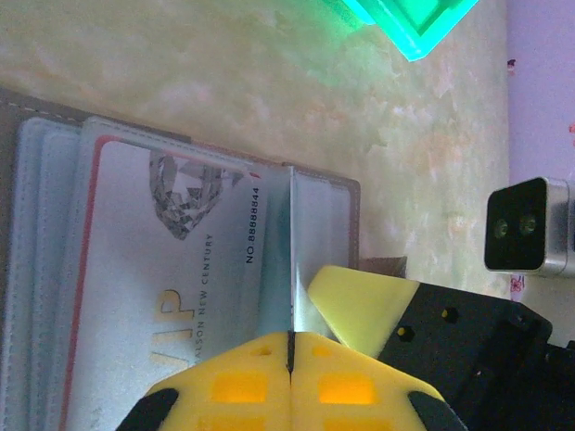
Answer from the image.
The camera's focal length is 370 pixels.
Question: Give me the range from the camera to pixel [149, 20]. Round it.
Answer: Approx. 0.11 metres

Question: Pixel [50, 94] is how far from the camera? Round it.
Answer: Approx. 0.09 metres

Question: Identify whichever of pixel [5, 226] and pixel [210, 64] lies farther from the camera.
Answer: Pixel [210, 64]

